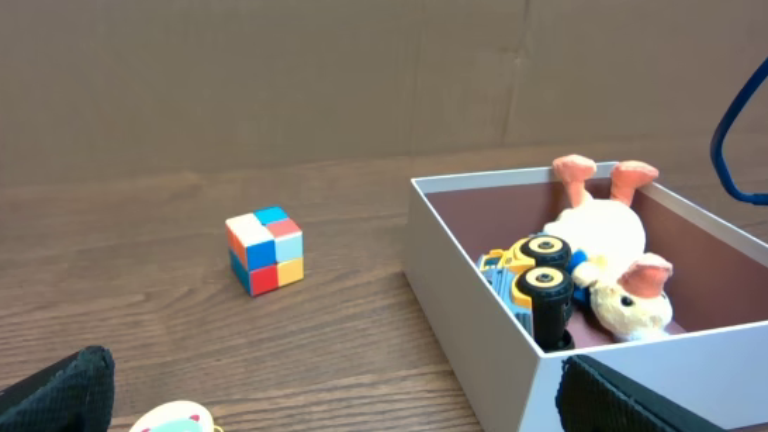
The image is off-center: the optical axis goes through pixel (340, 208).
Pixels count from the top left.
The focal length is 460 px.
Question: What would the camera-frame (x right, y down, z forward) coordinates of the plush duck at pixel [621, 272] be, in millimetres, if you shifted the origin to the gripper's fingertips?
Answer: [209, 13, 238]

